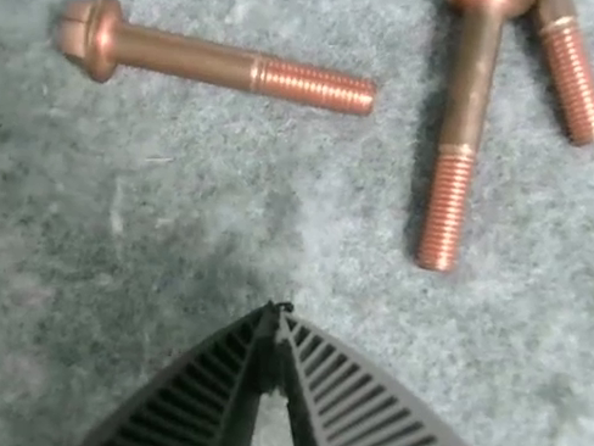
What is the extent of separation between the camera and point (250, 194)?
136mm

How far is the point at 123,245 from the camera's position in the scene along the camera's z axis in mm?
135

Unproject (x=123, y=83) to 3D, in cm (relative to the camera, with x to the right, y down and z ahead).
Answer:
(-4.3, -3.5, 13.9)

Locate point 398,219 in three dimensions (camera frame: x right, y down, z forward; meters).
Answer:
(0.025, -0.001, 0.135)

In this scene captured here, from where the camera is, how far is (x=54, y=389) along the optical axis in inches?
5.21

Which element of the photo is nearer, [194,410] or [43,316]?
[194,410]

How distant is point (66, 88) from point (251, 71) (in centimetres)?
4.7

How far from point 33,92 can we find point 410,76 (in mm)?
94

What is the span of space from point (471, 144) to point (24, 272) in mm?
112

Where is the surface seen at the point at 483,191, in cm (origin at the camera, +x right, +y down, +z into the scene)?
(4.6, -0.8, 13.5)

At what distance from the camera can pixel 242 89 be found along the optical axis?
13.4 cm

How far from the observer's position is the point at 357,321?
133 mm

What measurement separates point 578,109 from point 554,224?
2.8 cm

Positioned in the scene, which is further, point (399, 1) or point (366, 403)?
point (399, 1)

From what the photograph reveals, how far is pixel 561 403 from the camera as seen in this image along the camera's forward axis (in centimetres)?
13.0

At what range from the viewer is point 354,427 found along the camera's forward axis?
8.8 cm

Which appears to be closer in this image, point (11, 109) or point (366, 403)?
point (366, 403)

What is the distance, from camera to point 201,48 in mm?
131

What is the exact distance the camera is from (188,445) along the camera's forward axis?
0.287 feet

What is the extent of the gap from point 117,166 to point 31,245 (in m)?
0.029

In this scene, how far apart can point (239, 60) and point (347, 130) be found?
0.031m
